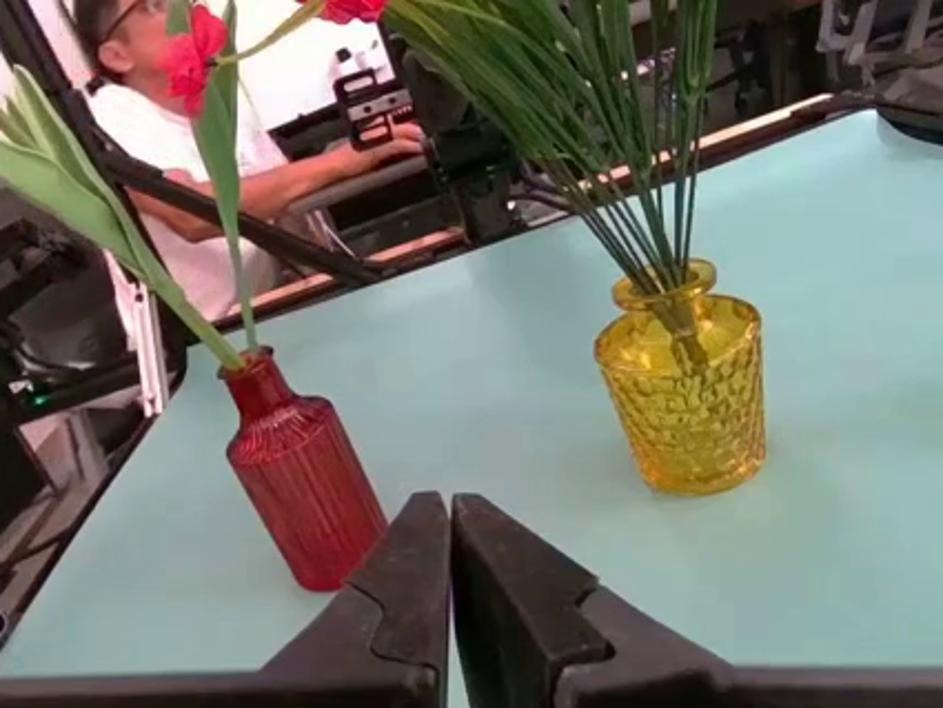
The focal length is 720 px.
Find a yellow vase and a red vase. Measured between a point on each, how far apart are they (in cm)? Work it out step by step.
Yellow vase: pixel (677, 351), depth ≈ 30.4 cm
Red vase: pixel (293, 458), depth ≈ 34.4 cm
Difference across the image ≈ 17.5 cm
Depth difference = 34.4 − 30.4 = 4.0 cm
Straight-line distance = √(difference across the image² + depth difference²) = √(17.5² + 4.0²) = 18.0 cm
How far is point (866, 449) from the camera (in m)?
0.325
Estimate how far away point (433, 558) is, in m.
0.080
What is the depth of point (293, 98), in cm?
310.3
